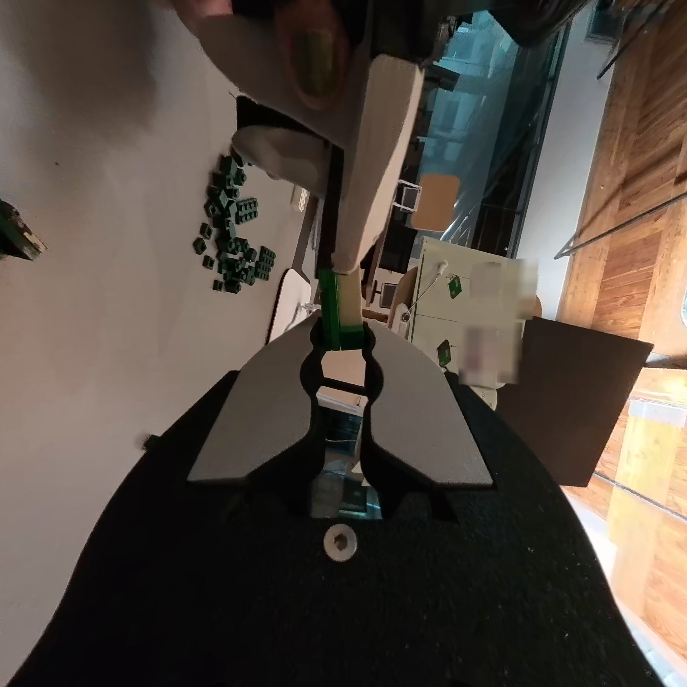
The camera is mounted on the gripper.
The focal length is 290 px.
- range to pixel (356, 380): 3.88 m.
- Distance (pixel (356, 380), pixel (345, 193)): 3.83 m.
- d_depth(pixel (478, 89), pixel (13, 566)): 3.85 m.
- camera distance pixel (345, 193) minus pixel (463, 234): -3.84 m.
